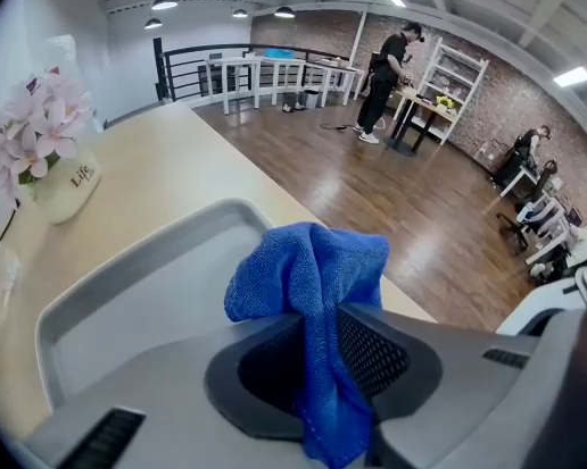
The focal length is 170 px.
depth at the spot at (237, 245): 15.2 centimetres
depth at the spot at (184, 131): 29.4 centimetres
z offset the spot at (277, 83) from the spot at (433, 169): 44.3 centimetres
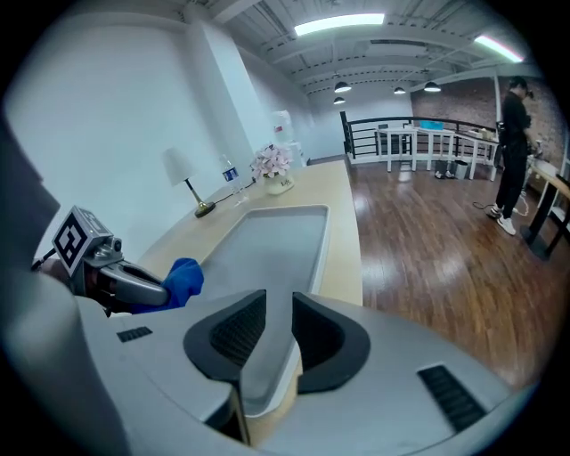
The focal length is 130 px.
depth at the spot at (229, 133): 107.3 centimetres
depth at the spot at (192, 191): 64.4 centimetres
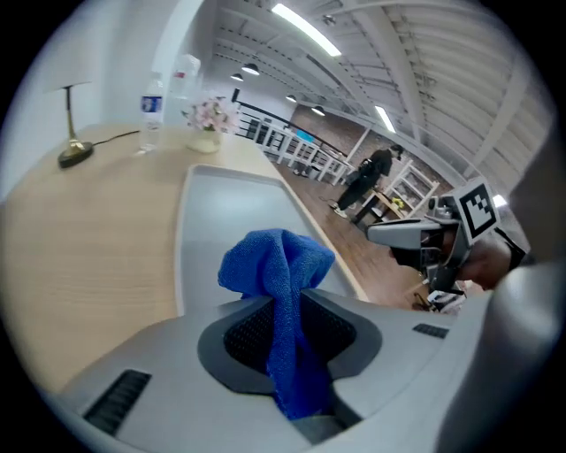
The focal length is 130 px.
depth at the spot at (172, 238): 16.8 centimetres
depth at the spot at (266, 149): 332.6 centimetres
